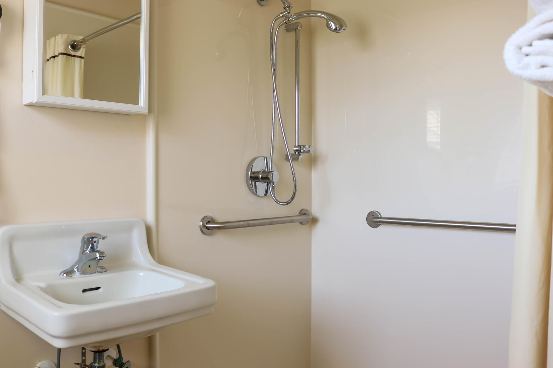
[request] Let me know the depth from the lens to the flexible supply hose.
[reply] about 8.1 feet
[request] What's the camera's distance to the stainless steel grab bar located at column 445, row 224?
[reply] about 7.6 feet
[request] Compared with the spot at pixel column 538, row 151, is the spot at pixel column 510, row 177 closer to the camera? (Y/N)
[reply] N
